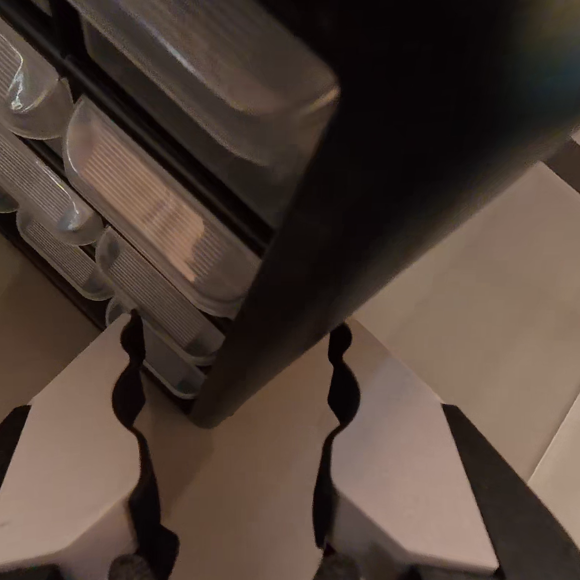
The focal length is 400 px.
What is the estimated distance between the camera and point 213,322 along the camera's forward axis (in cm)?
11.3

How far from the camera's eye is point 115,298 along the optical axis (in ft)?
0.512

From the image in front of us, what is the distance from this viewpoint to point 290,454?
215 millimetres

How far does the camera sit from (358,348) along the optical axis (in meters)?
0.113

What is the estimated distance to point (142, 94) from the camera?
0.278ft

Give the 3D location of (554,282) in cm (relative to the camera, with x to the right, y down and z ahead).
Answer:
(18.8, 0.0, 32.8)

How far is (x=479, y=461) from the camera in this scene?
3.09 inches

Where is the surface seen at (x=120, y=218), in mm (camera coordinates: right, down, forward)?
(-44, -17, 100)

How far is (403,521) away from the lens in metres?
0.064

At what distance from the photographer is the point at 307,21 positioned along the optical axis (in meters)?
0.049

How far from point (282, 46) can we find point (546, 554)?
81mm

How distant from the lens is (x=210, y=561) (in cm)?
17.9

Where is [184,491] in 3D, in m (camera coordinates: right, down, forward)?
(-0.056, 0.106, 0.189)

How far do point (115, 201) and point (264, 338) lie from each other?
0.051 metres
